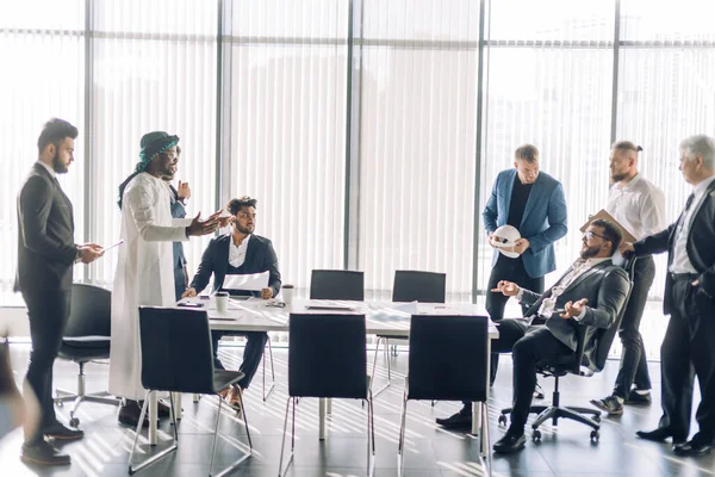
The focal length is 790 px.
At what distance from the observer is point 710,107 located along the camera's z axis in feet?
23.6

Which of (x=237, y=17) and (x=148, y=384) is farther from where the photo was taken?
(x=237, y=17)

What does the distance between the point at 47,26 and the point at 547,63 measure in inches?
182

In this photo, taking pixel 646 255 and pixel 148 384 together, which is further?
pixel 646 255

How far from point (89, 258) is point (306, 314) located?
1366 millimetres

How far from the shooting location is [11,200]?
7453mm

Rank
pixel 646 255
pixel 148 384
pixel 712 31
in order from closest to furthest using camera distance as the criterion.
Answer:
pixel 148 384, pixel 646 255, pixel 712 31

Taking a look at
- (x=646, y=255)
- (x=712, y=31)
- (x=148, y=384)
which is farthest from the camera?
(x=712, y=31)

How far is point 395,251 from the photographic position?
7453 millimetres

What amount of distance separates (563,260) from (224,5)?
3.92 m

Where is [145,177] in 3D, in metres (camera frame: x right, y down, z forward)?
(-1.30, -0.38, 4.85)

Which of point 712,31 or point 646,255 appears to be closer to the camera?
point 646,255

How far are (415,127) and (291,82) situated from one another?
1.23 meters

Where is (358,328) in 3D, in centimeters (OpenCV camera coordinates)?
(0, 46, 404)

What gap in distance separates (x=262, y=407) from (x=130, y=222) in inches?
65.0

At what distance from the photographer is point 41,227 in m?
4.33

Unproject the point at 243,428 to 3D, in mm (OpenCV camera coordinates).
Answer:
(-728, 1215, 5055)

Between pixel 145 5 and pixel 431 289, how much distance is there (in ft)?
12.4

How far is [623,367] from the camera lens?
220 inches

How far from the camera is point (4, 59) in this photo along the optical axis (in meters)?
7.34

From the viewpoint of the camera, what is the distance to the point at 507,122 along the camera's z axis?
7.30 m

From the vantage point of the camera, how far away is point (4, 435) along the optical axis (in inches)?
51.0

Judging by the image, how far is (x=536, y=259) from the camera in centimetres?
595
